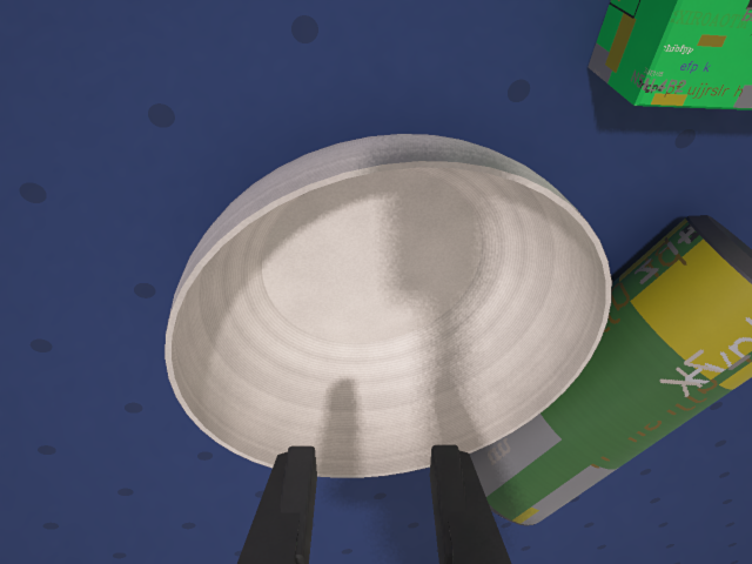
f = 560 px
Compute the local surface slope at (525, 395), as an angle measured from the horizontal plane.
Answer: Roughly 84 deg
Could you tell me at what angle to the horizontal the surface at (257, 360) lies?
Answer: Roughly 48 deg
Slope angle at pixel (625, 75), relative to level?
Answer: Roughly 90 deg
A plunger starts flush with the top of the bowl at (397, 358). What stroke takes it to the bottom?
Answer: Roughly 42 mm
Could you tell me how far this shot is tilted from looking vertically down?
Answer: Roughly 42 deg
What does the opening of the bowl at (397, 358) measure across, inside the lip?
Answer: Roughly 123 mm
